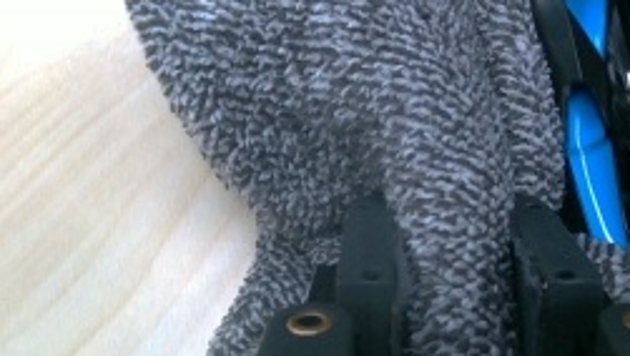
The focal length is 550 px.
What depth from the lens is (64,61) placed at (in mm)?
152

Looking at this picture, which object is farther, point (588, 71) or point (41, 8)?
point (41, 8)

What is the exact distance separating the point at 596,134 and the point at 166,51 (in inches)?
2.93

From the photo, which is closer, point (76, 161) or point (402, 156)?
point (402, 156)

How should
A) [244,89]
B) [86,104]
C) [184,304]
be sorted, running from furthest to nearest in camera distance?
[86,104] → [184,304] → [244,89]

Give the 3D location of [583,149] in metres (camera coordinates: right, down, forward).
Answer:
(0.046, -0.005, 0.089)

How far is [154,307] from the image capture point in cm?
12.4

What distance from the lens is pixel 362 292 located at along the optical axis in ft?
0.232

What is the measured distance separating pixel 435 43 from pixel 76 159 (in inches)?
3.72

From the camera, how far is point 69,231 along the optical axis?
0.132 metres

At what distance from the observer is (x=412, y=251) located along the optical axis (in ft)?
0.266

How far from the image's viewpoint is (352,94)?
8.7cm

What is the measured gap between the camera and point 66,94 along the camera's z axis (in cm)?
14.8

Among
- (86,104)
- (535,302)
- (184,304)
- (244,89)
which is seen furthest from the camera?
(86,104)

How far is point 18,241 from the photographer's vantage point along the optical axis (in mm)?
132

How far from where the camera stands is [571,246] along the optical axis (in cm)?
7.4

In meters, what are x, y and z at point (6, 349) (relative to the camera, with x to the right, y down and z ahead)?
(-0.064, 0.037, 0.122)

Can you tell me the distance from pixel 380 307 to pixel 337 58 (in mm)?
39

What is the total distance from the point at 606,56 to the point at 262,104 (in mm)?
73

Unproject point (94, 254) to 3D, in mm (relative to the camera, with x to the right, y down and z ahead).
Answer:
(-49, 18, 130)
